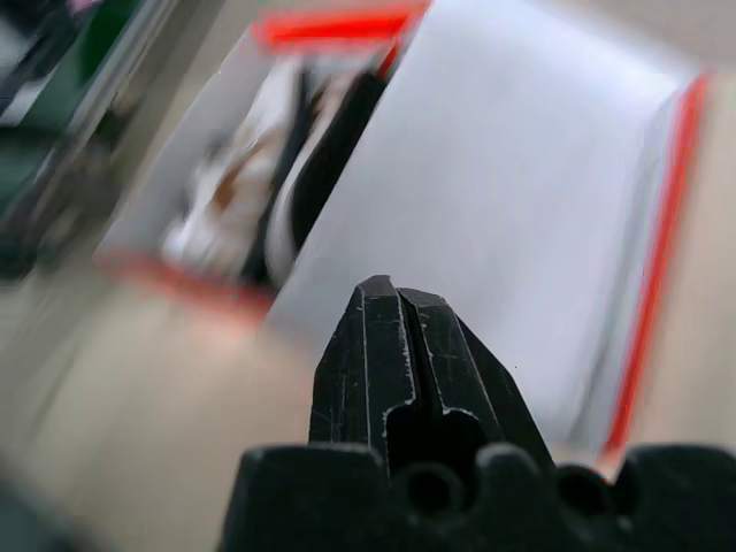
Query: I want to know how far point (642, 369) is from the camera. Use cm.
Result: 19 centimeters
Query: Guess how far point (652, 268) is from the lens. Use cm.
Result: 20 centimeters
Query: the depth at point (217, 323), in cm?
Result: 30 centimeters
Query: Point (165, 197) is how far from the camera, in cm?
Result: 29 centimeters
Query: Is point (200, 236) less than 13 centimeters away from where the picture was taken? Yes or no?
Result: No
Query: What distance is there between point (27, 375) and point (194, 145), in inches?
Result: 9 inches
